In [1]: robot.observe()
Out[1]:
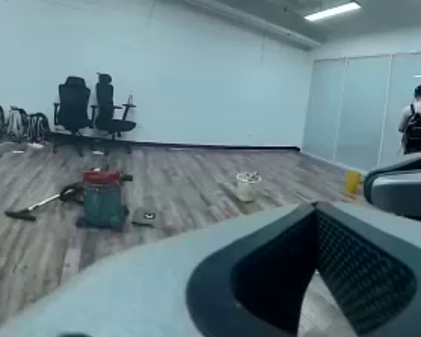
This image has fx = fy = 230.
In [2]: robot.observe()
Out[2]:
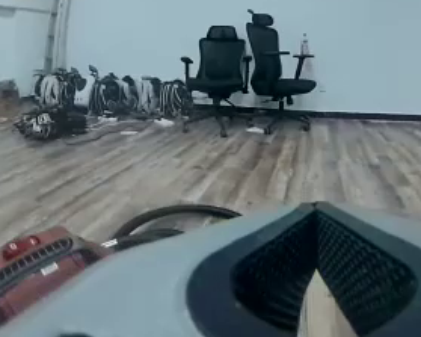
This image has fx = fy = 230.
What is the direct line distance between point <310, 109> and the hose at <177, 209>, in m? 2.01
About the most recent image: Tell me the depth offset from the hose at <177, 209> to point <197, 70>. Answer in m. 1.70
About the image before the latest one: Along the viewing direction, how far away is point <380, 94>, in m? 3.17
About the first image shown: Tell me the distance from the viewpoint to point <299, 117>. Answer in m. 5.34
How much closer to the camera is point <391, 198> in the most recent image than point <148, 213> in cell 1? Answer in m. 1.36
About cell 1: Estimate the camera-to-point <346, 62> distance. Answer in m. 3.83
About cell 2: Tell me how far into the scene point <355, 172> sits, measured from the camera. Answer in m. 1.20
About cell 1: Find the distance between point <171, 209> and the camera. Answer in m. 2.42
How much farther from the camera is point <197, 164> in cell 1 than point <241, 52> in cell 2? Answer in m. 1.58
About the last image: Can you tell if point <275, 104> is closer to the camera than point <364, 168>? No
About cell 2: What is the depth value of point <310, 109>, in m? 2.40
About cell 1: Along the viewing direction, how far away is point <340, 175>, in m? 3.65
